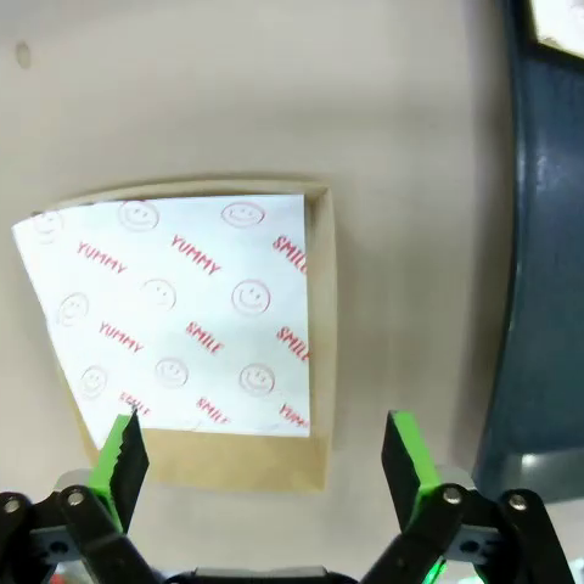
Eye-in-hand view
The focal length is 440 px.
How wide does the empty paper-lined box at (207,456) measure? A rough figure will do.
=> About 135 mm
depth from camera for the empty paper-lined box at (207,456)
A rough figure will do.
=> About 230 mm
